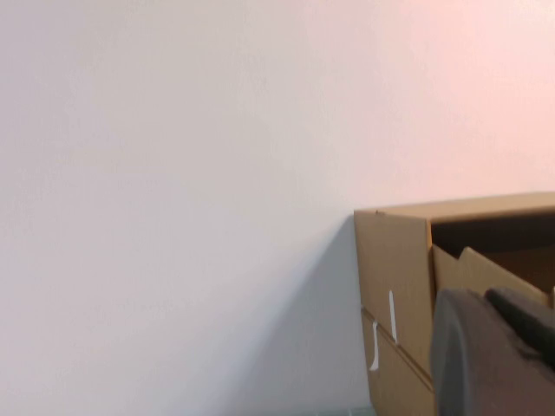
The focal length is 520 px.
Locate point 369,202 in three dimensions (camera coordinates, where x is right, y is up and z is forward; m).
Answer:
(0.087, 0.011, 0.464)

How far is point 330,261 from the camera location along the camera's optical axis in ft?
1.53

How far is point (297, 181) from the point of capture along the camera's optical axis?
1.505ft

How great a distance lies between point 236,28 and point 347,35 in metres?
0.10

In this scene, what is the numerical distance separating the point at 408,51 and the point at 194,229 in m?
0.24

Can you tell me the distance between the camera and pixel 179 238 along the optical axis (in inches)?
17.90

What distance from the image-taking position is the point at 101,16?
43.6cm

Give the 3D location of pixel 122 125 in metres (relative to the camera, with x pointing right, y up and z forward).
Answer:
(-0.125, 0.076, 0.444)

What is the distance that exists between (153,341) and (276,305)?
0.11 metres

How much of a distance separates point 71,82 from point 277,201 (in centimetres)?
19.8

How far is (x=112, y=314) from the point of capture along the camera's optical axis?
0.46 m

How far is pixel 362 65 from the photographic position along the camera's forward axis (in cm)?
45.5

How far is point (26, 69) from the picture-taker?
435 millimetres

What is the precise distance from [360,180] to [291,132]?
74 mm

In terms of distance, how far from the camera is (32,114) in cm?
43.8

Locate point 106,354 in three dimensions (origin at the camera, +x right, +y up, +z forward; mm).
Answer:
(-144, -121, 458)

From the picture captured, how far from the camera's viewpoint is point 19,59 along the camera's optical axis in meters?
0.43

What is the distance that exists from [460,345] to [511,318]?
0.56 inches
